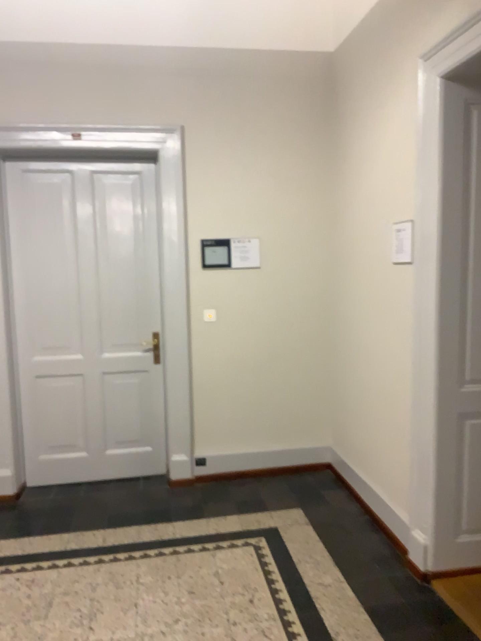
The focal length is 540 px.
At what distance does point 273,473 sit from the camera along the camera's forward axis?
392 centimetres

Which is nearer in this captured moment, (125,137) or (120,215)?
(125,137)

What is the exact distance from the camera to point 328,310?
3949mm

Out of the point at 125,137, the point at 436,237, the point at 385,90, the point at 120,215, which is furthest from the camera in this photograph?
the point at 120,215

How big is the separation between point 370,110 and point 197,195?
1250 mm

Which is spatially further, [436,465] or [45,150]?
[45,150]

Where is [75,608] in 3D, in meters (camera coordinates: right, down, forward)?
(-0.74, 1.33, 2.43)

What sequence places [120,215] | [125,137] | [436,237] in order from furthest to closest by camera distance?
[120,215]
[125,137]
[436,237]

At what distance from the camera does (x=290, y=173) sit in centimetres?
381

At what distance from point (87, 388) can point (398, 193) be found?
250cm

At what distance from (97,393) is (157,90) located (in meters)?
2.15

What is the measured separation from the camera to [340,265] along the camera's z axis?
149 inches

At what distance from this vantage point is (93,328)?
3863mm

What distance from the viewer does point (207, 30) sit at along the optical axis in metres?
3.46

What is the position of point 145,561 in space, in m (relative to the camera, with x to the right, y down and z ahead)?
(-0.49, 1.30, 2.82)

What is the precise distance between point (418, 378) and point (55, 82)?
290cm

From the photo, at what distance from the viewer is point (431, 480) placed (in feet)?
8.46

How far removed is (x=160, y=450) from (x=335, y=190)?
2289mm

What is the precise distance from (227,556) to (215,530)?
279mm

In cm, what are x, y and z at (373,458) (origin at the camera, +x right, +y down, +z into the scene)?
(82, 89, 330)

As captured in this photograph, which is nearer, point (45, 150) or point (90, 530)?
point (90, 530)

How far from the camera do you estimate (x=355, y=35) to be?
3424 mm

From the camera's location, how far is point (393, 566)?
2.72 meters
